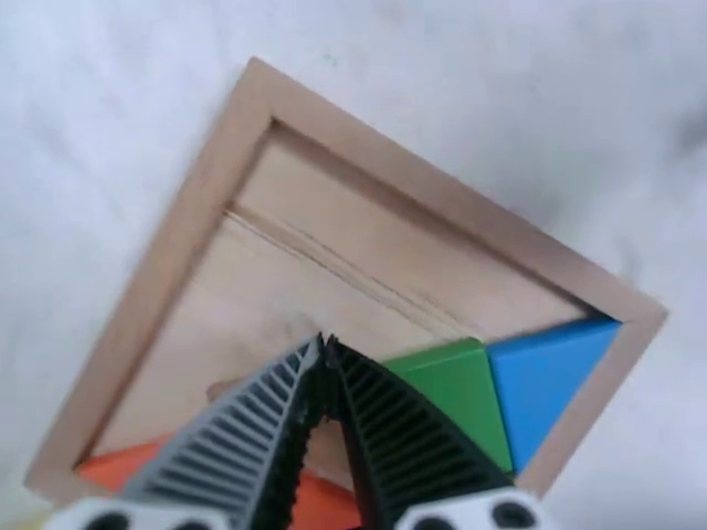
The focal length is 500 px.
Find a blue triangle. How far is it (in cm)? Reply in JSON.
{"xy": [541, 369], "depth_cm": 13.0}
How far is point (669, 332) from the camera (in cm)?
13.7
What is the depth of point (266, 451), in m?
0.09
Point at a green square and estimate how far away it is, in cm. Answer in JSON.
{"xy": [450, 374], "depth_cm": 12.9}
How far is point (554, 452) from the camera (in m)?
0.14
